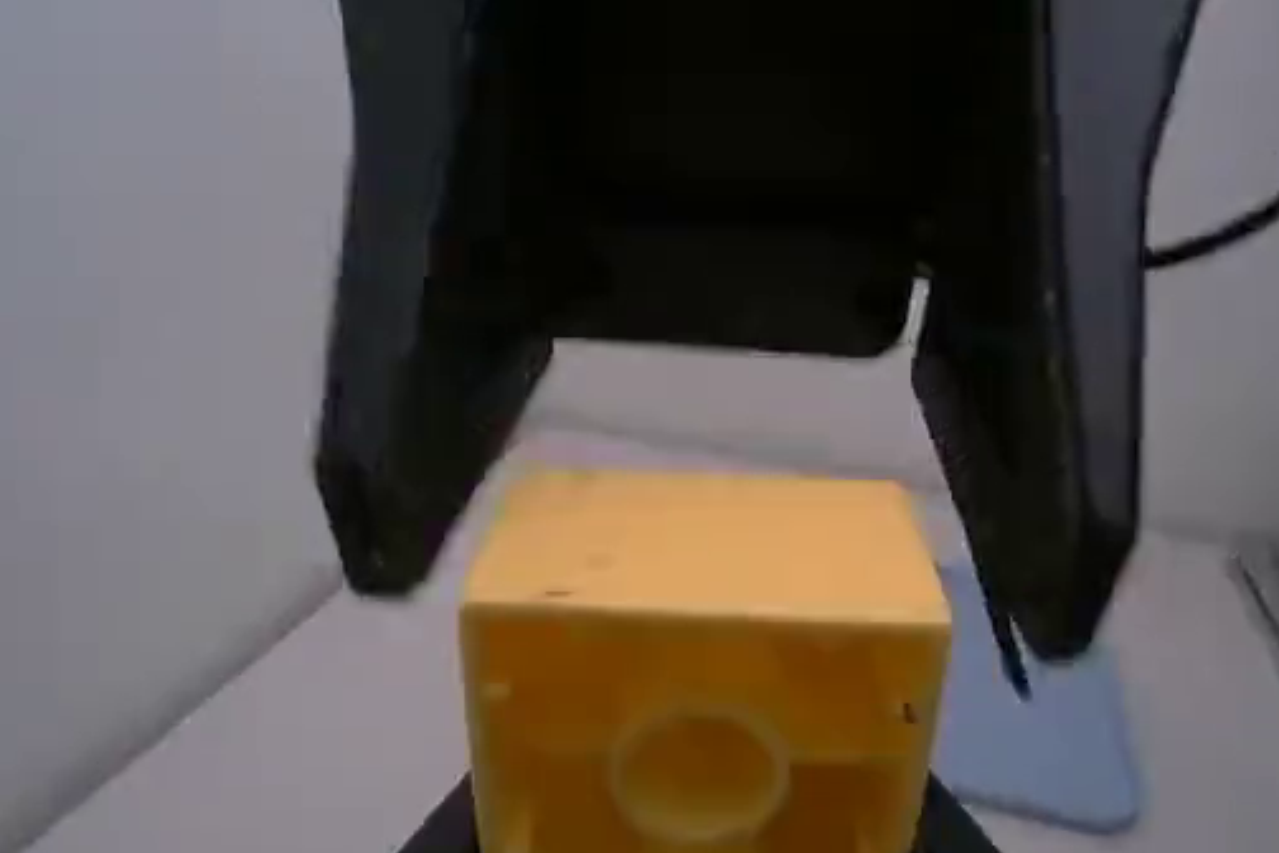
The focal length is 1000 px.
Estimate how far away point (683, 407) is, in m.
1.01
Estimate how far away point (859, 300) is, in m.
0.14
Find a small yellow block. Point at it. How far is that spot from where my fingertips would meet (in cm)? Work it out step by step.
Where the fingertips would meet: at (694, 808), depth ≈ 9.5 cm
Small yellow block: at (704, 653), depth ≈ 6.5 cm
Forward = object depth - fingertip depth = 6.5 - 9.5 = -3.0 cm
Right of the fingertips ≈ 0.1 cm
Down from the fingertips ≈ -2.1 cm
Straight-line distance = sqrt(forward^2 + right^2 + down^2) = sqrt((-3.0)^2 + 0.1^2 + (-2.1)^2) = 3.7 cm
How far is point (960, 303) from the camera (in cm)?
11.3
